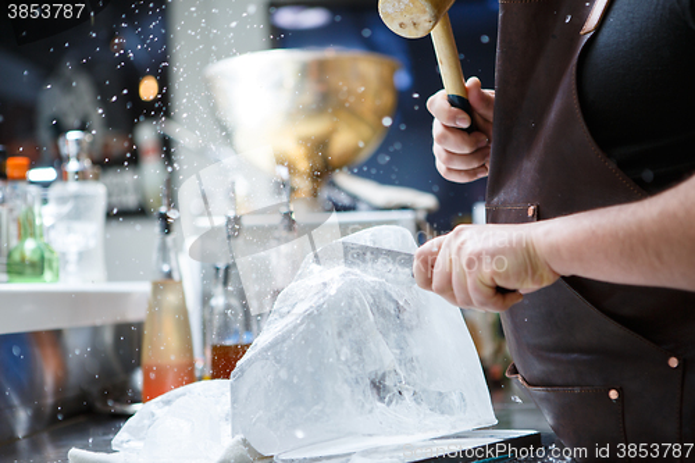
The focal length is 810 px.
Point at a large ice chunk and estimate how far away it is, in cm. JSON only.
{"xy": [359, 363], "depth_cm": 84.4}
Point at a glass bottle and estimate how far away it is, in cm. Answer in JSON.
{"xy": [166, 320], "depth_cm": 119.8}
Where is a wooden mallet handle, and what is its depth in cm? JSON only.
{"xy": [451, 67], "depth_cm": 94.3}
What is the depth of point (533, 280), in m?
0.742
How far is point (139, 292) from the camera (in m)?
1.344
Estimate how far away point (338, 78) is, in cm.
126.2
